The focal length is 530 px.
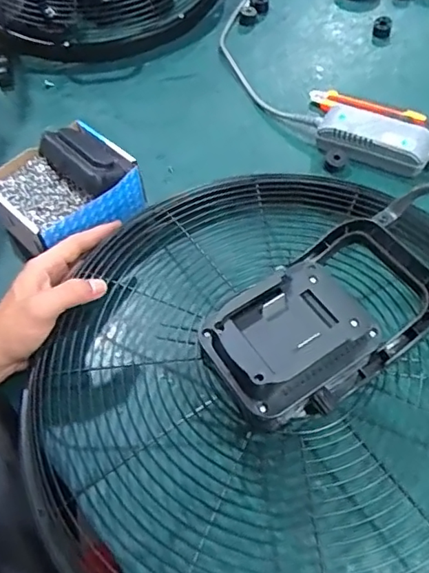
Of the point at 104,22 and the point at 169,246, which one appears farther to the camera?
the point at 104,22

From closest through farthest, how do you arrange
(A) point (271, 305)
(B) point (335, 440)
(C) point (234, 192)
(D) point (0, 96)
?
1. (A) point (271, 305)
2. (B) point (335, 440)
3. (C) point (234, 192)
4. (D) point (0, 96)

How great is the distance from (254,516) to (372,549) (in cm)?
9.0

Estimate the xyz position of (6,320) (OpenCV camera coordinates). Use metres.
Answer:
(-0.169, 0.028, 0.429)

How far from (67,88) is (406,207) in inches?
19.15

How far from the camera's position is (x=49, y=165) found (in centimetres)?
56.5

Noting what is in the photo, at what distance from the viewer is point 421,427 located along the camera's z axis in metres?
0.462

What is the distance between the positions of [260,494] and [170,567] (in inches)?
3.49

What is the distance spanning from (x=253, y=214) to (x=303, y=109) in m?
0.207

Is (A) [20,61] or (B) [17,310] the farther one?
(A) [20,61]

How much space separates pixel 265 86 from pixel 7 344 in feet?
1.547

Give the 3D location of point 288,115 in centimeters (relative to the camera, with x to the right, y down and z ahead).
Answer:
(9.4, -21.6, 67.0)

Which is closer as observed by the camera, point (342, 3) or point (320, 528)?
point (320, 528)

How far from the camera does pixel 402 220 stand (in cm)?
48.7

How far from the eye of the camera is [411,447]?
0.457 meters

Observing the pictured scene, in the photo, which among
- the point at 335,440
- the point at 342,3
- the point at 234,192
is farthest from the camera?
the point at 342,3

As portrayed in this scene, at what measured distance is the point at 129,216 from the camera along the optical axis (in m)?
0.577

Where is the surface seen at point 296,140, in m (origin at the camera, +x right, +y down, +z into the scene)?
(0.101, -0.180, 0.654)

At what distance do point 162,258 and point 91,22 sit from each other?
388 millimetres

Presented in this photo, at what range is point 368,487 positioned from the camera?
433mm

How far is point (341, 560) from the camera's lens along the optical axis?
1.344 feet

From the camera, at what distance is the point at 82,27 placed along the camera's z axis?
0.716 metres

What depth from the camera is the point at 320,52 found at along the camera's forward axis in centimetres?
73.3
